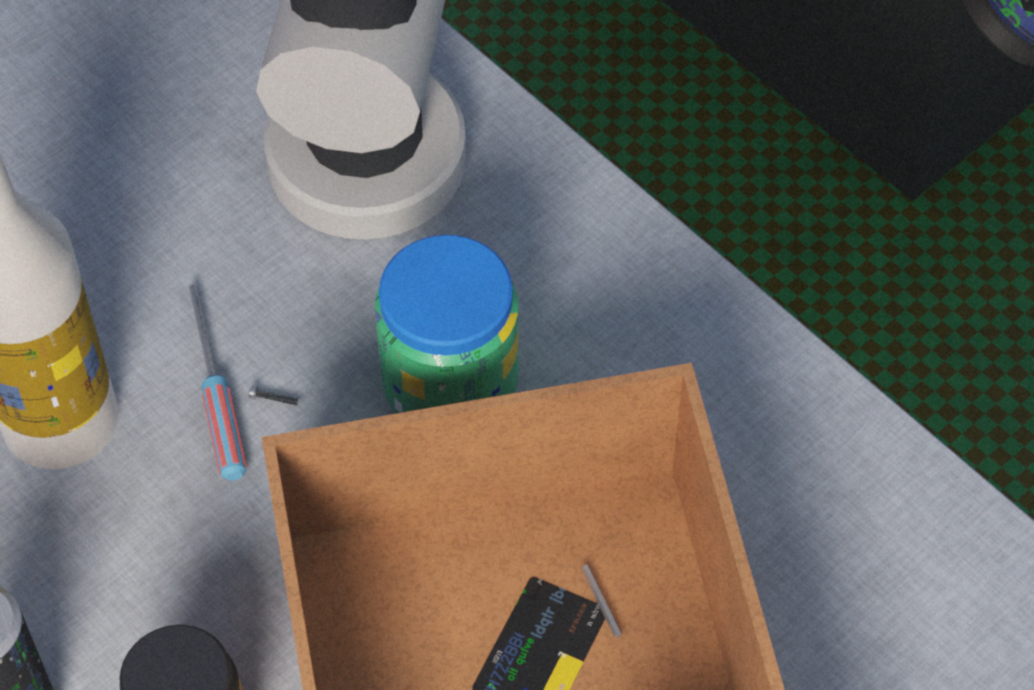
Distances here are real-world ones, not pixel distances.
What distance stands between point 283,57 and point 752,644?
466 mm

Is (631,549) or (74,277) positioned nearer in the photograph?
(74,277)

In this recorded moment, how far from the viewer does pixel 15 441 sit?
1.471 metres

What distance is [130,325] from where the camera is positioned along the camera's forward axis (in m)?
1.548

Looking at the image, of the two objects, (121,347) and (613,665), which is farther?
(121,347)

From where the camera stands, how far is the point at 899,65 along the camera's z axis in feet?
8.112

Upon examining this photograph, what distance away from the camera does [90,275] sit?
1.569 meters

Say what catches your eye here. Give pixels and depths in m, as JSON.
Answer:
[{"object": "jar", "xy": [446, 325], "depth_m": 1.418}, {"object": "bolt", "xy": [271, 396], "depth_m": 1.511}]

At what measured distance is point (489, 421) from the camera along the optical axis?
138.7cm

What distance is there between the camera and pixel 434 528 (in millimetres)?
1462

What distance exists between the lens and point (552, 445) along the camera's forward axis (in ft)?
4.680

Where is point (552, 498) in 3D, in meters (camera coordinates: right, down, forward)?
(0.023, 0.098, 1.474)

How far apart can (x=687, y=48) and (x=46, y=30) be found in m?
1.188

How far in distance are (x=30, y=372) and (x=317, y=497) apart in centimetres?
18.9

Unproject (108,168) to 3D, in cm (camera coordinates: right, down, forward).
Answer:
(-28.5, -12.3, 161.8)

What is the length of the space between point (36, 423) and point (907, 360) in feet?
4.207

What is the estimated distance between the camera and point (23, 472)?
4.882 feet

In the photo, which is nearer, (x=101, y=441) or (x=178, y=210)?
(x=101, y=441)
